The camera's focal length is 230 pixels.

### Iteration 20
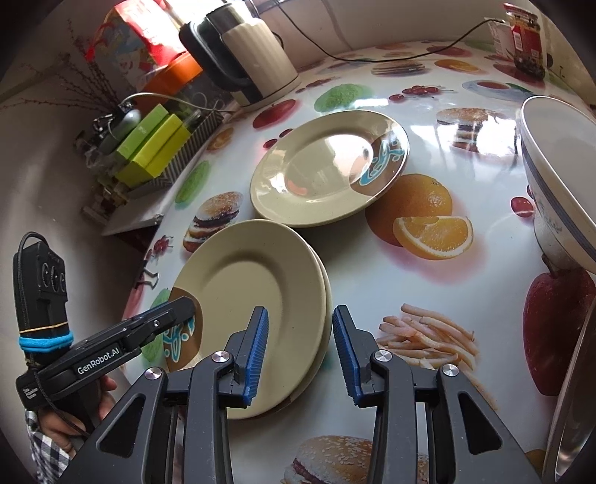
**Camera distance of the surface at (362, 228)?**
roughly 15.6cm


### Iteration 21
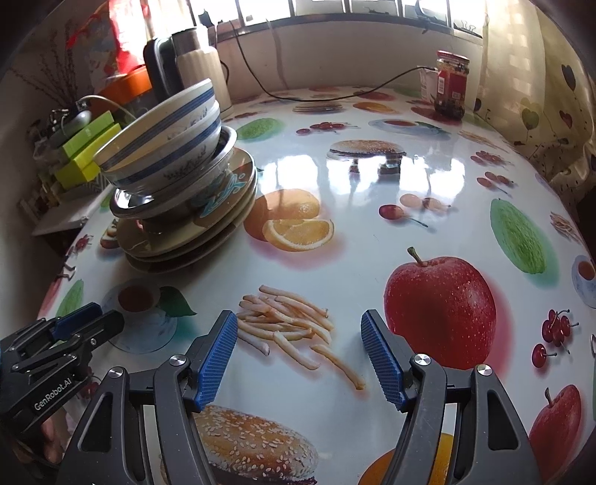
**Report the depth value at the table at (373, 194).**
roughly 19.0cm

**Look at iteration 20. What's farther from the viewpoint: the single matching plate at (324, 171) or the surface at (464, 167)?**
the single matching plate at (324, 171)

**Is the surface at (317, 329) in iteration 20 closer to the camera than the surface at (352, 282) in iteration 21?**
yes

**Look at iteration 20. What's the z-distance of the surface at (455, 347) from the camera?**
roughly 9.4cm

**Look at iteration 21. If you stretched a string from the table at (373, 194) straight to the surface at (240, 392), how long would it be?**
roughly 18.1cm

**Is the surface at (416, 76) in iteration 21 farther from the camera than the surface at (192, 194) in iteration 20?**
yes

